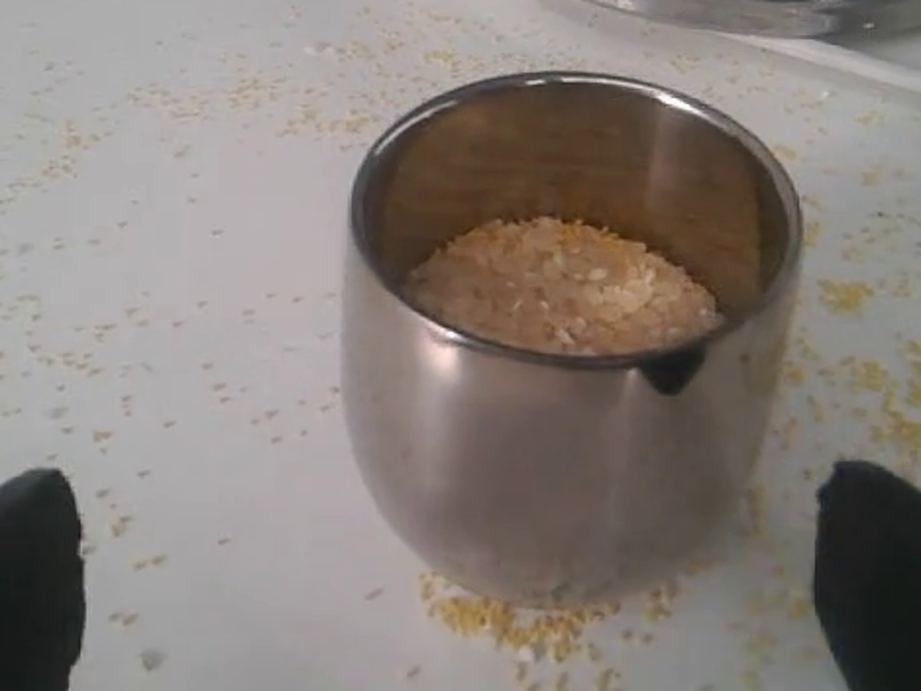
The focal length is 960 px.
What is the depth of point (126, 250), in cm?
24.9
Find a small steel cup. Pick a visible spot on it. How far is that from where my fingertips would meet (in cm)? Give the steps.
Where the fingertips would meet: at (448, 534), depth: about 12.0 cm
Small steel cup: at (544, 478), depth: about 13.9 cm
Ahead = object depth - fingertip depth = 13.9 - 12.0 = 1.9 cm
Right of the fingertips: about 1.4 cm
Down from the fingertips: about -0.3 cm
Straight-line distance = sqrt(ahead^2 + right^2 + down^2) = sqrt(1.9^2 + 1.4^2 + (-0.3)^2) = 2.4 cm
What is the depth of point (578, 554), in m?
0.152
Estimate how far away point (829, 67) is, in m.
0.305
